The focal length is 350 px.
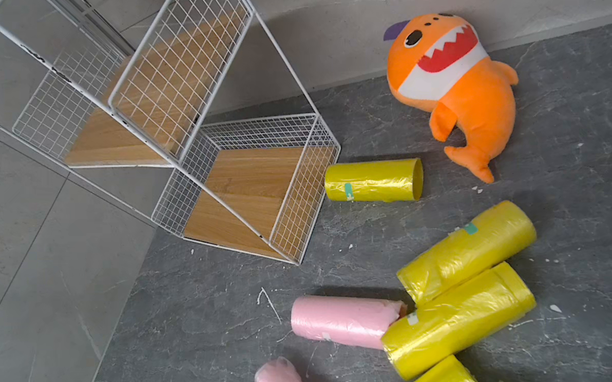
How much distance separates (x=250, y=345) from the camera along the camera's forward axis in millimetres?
483

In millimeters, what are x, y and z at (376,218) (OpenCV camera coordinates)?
(97, 38, 484)

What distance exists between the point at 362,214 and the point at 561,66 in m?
0.299

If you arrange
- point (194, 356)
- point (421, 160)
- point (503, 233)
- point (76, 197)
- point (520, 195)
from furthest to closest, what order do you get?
point (76, 197) > point (194, 356) > point (421, 160) > point (520, 195) > point (503, 233)

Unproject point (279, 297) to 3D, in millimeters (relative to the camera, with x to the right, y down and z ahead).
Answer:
(-41, 150, 499)

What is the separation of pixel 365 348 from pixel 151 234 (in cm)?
61.5

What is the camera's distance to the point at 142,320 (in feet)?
2.051

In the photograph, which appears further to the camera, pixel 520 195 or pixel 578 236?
pixel 520 195

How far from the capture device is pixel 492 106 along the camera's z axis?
1.374 ft

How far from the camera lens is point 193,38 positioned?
440 millimetres

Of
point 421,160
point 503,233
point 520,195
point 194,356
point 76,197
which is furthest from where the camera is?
point 76,197

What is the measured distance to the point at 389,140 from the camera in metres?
0.540

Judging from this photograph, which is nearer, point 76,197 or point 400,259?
point 400,259

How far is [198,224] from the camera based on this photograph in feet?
2.164

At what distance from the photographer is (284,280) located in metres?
0.509

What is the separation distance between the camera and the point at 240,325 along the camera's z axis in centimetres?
50.9

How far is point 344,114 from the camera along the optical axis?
24.33 inches

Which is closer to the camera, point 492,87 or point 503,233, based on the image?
point 503,233

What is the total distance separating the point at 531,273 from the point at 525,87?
0.235 m

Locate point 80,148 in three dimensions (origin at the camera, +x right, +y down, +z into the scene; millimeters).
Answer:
(-321, -53, 492)

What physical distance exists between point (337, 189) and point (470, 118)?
7.21 inches

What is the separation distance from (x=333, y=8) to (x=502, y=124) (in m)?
0.308

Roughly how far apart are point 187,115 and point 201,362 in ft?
1.183
